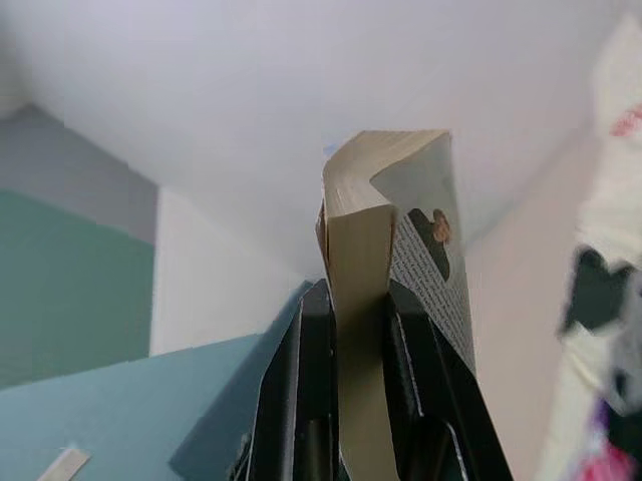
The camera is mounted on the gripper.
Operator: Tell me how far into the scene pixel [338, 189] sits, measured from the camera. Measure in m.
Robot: 0.090 m.
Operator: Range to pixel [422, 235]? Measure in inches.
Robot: 5.4 in.
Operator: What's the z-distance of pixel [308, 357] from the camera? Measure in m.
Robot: 0.072 m.
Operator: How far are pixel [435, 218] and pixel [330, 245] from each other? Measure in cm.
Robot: 7.7 cm.
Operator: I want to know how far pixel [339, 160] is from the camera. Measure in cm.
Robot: 11.0 cm.
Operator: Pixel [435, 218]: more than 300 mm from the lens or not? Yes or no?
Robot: No.
